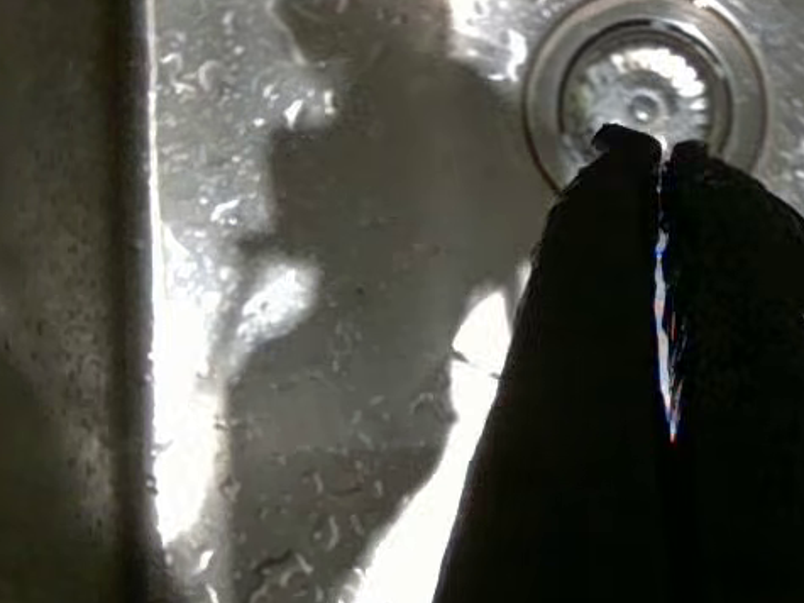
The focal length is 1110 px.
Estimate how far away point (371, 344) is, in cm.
51.1
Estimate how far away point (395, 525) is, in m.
0.510
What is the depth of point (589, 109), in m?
0.516
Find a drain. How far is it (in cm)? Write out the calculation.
Pixel: (644, 60)
Endpoints: (525, 93), (759, 70)
Apparent size = sqrt((759 - 525)**2 + (93 - 70)**2) = 235 px
Physical size ~ 11.1 cm
Depth = focal length * physical size / apparent size = 1110 * 11.1 / 235 = 52.4 cm
